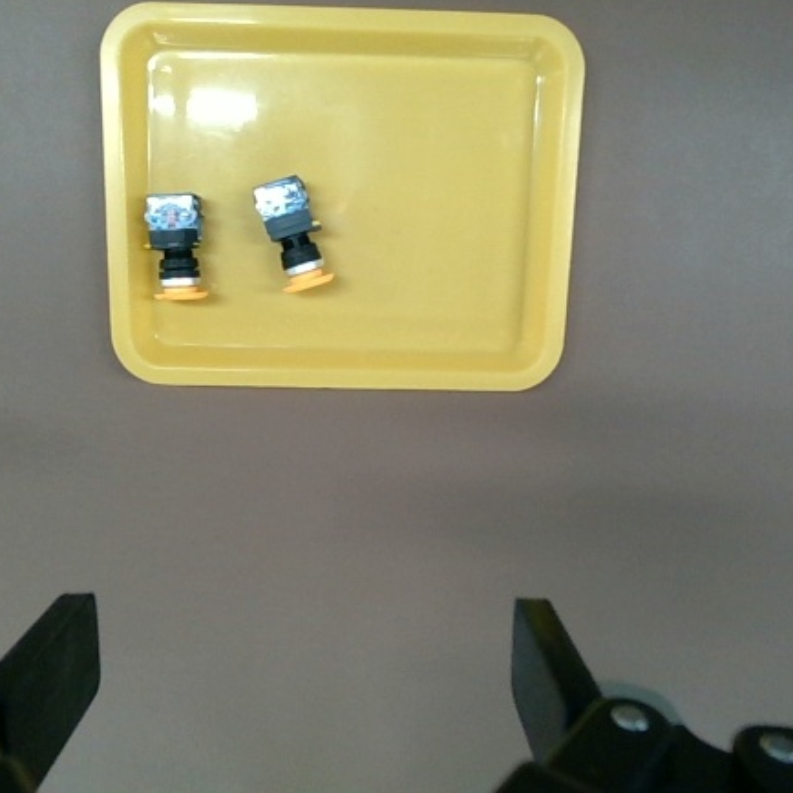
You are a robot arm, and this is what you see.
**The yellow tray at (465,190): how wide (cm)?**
33.4 cm

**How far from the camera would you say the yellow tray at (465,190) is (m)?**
0.528 m

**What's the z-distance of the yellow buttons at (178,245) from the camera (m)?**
0.502 m

